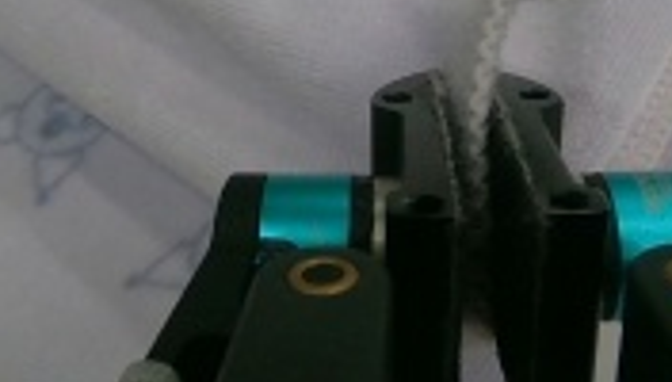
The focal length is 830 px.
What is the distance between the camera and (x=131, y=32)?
0.498ft

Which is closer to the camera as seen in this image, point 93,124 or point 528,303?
point 528,303

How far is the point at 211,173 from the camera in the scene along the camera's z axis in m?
0.135

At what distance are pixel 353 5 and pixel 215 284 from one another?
0.069 m

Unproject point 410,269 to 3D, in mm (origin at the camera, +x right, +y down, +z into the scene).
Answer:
(7, 7, 79)

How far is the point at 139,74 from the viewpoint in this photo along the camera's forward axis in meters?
0.148

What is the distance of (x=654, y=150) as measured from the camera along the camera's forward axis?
0.125 m

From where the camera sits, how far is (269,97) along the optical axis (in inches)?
5.45

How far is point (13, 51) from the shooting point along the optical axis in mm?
164

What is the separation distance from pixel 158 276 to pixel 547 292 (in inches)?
3.03

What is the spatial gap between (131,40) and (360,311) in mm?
101

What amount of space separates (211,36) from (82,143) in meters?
0.035

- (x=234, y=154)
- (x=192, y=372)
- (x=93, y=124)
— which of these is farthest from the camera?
(x=93, y=124)

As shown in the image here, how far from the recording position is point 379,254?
80 millimetres

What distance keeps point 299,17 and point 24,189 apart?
0.217ft

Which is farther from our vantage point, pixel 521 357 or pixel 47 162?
pixel 47 162

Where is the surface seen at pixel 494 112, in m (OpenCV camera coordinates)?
(0.019, -0.009, 0.097)

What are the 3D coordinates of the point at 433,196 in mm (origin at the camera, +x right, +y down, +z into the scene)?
(9, 0, 80)

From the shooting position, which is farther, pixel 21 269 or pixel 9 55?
pixel 9 55

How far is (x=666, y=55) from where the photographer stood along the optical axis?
0.136 metres

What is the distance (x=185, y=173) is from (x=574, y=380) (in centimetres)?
7.7

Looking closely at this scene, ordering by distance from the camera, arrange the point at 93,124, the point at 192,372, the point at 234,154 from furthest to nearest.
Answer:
the point at 93,124
the point at 234,154
the point at 192,372

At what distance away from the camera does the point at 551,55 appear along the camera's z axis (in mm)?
142
